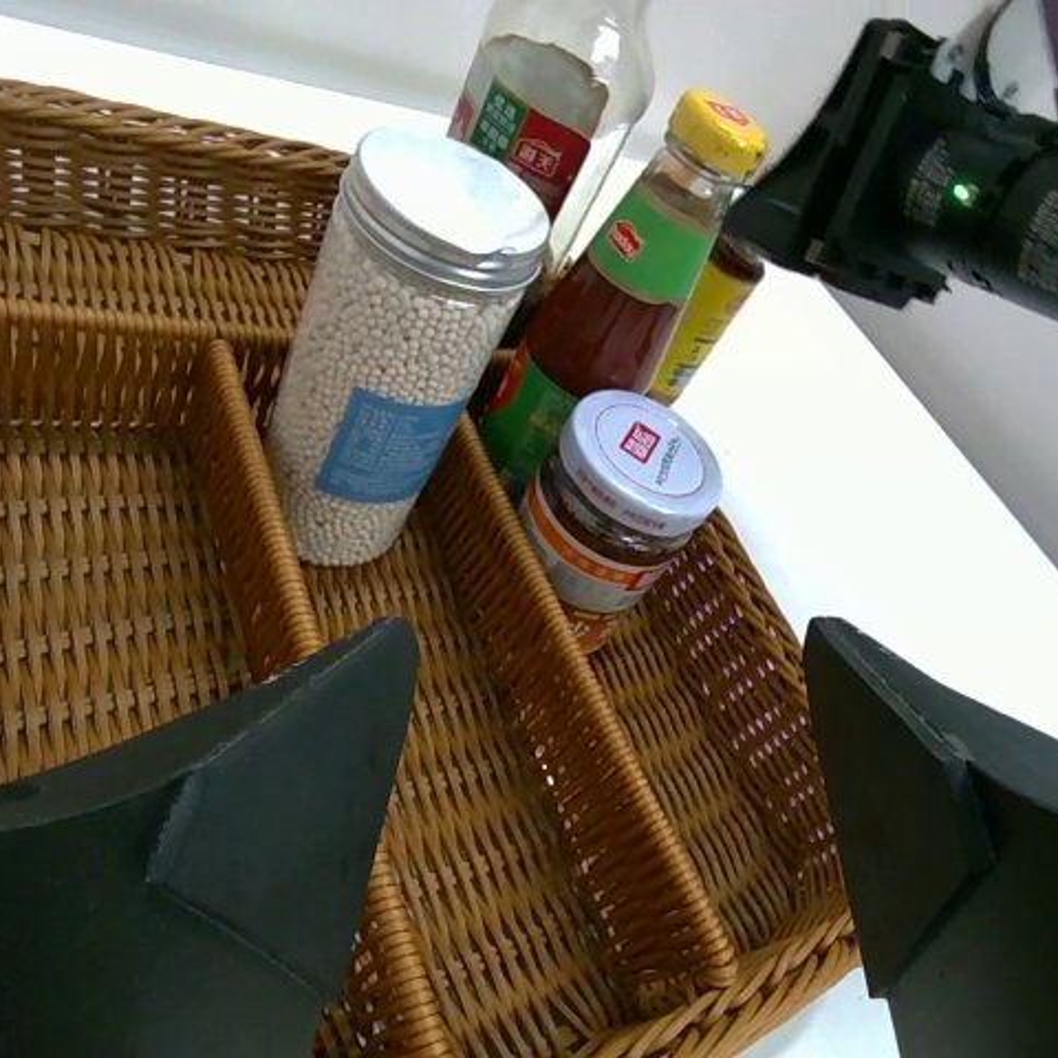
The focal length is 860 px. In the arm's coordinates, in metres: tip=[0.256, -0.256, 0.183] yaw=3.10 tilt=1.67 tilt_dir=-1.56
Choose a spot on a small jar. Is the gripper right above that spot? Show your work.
Small jar: pixel (629, 486)
Where the gripper would land: (341, 945)
Offset right in the picture ≈ 0.039 m
Offset up in the picture ≈ 0.125 m
Picture right, in the arm's axes = (cos(yaw), sin(yaw)) = (cos(3.10), sin(3.10)) = (-0.999, 0.042)
Picture up, in the arm's axes = (-sin(yaw), cos(yaw)) = (-0.042, -0.999)
Move = offset right × picture right + offset up × picture up = 0.039 × (-0.999, 0.042) + 0.125 × (-0.042, -0.999) = (-0.044, -0.123) m
Goal = tip + move = (0.256, -0.256) + (-0.044, -0.123) = (0.212, -0.379) m
Length of the move = √((-0.044)² + (-0.123)²) = 0.131 m
Lined up (within 0.02 m)? 0.131 ≥ 0.02, so no
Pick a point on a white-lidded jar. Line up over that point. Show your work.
White-lidded jar: pixel (437, 236)
Where the gripper would land: (341, 945)
Offset right in the picture ≈ -0.049 m, after correcting for the viewing angle (in raw pixels, the point is right of the landing spot)
Offset up in the picture ≈ 0.122 m
Picture right, in the arm's axes = (cos(yaw), sin(yaw)) = (cos(3.10), sin(3.10)) = (-0.999, 0.042)
Picture up, in the arm's axes = (-sin(yaw), cos(yaw)) = (-0.042, -0.999)
Move = offset right × picture right + offset up × picture up = -0.049 × (-0.999, 0.042) + 0.122 × (-0.042, -0.999) = (0.044, -0.124) m
Goal = tip + move = (0.256, -0.256) + (0.044, -0.124) = (0.300, -0.380) m
Length of the move = √(0.044² + (-0.124)²) = 0.132 m
Lined up before moving (within 0.02 m)? 0.132 ≥ 0.02, so no
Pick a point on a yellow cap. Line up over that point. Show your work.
Yellow cap: pixel (710, 126)
Where the gripper would land: (341, 945)
Offset right in the picture ≈ 0.014 m
Offset up in the picture ≈ 0.190 m
Picture right, in the arm's axes = (cos(yaw), sin(yaw)) = (cos(3.10), sin(3.10)) = (-0.999, 0.042)
Picture up, in the arm's axes = (-sin(yaw), cos(yaw)) = (-0.042, -0.999)
Move = offset right × picture right + offset up × picture up = 0.014 × (-0.999, 0.042) + 0.190 × (-0.042, -0.999) = (-0.022, -0.189) m
Goal = tip + move = (0.256, -0.256) + (-0.022, -0.189) = (0.234, -0.445) m
Length of the move = √((-0.022)² + (-0.189)²) = 0.190 m
Lined up before moving (within 0.02 m)? 0.190 ≥ 0.02, so no
